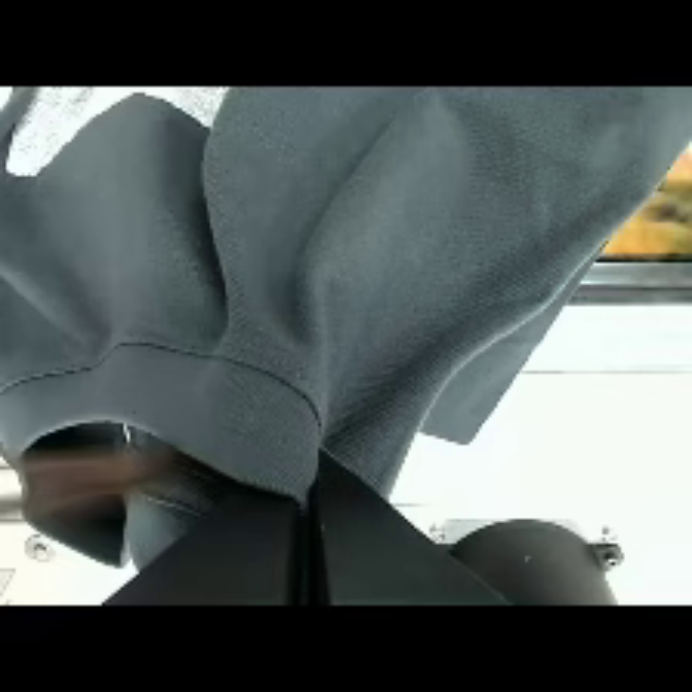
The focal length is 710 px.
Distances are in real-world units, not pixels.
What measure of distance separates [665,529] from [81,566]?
1.189 ft

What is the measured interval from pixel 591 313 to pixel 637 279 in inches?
1.07

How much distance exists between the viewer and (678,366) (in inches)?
15.06

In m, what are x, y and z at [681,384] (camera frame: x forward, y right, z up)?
(0.387, 0.207, 0.000)

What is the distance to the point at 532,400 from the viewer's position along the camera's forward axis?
39.6 centimetres

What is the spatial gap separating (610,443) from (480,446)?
0.238ft

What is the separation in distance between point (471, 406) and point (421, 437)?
0.114ft

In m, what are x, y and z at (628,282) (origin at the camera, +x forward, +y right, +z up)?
(0.363, 0.168, 0.052)

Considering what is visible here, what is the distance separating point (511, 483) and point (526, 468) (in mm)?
13

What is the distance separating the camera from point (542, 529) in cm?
41.5

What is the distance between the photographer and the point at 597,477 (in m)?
0.413

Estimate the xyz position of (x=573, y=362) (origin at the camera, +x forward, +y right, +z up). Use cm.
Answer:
(38.5, 14.8, 1.1)

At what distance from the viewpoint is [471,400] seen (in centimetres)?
39.0

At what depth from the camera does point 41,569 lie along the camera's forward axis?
460 mm

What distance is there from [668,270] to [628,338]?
0.130ft

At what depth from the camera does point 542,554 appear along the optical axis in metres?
0.392

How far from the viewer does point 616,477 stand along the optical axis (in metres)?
0.413

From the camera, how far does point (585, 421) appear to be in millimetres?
400
